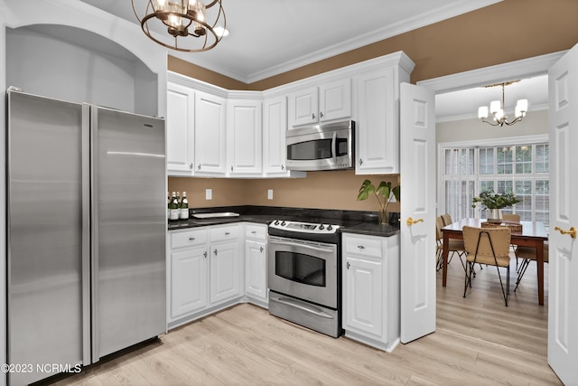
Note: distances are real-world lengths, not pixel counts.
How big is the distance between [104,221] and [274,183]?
7.25 ft

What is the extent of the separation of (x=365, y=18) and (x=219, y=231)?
248 centimetres

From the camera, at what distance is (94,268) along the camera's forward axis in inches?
87.0

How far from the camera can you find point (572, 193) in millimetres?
1962

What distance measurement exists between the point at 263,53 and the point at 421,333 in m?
3.34

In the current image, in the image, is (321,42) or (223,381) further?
(321,42)

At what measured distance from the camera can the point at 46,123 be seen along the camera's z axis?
200cm

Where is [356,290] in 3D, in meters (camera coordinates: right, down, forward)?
(0.57, 0.82, 2.64)

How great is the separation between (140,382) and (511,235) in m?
3.98

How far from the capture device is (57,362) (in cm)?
208

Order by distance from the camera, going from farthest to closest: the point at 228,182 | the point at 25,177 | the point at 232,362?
1. the point at 228,182
2. the point at 232,362
3. the point at 25,177

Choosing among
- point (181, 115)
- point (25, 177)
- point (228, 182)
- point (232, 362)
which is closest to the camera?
point (25, 177)

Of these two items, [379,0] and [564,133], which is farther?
[379,0]

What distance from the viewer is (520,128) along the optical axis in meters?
5.86

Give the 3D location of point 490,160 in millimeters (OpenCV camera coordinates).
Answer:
(4179, -673, 6484)

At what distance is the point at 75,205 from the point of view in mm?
2125

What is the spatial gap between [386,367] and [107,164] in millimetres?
2498

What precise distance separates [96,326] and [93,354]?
196mm

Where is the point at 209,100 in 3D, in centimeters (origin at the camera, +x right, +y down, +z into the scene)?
(-87, -100, 340)

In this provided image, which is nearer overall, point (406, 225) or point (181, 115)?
point (406, 225)

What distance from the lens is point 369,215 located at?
10.6 ft

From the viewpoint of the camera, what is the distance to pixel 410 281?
8.70ft

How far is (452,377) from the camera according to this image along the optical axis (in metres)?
2.14
